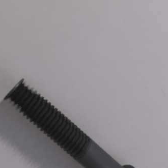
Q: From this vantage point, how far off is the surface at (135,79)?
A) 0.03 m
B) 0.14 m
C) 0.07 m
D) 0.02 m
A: B
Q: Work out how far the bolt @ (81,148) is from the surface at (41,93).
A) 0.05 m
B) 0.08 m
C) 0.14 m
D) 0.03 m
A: A
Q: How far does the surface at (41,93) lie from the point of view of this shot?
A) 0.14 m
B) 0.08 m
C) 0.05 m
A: A
